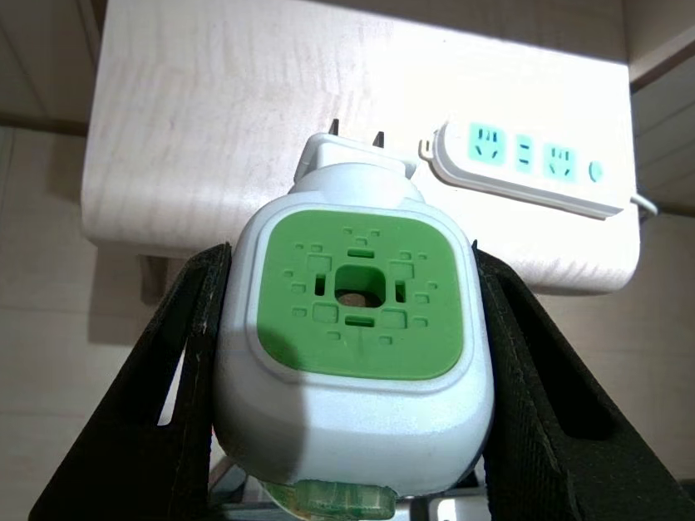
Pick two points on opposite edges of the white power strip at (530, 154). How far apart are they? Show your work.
Real span ≈ 5.7 cm
Edges: (520, 198), (536, 129)
Span in the image = sqrt((536 - 520)^2 + (198 - 129)^2) = 71 px
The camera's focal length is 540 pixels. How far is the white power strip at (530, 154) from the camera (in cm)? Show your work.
Distance = focal length * real span / span in the image = 540 * 5.7 / 71 = 43.4 cm
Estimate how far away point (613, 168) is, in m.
0.446
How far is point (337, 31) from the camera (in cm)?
45.1
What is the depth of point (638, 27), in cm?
50.0
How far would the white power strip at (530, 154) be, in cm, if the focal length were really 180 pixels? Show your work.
Distance = focal length * real span / span in the image = 180 * 5.7 / 71 = 14.5 cm
